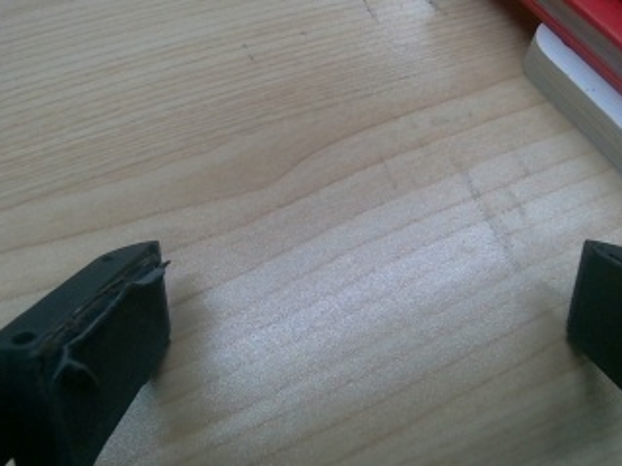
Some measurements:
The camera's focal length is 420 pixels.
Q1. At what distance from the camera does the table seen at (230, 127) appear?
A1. 121 mm.

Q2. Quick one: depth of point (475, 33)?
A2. 131 mm.

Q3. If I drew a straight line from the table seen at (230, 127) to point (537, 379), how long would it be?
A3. 101 mm.

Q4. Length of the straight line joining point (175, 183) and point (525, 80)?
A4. 106 mm.

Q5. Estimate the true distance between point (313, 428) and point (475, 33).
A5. 124 mm.

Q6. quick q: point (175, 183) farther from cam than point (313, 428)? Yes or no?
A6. Yes.

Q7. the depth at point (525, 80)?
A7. 123 mm.

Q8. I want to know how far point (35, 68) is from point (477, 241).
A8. 141 mm.

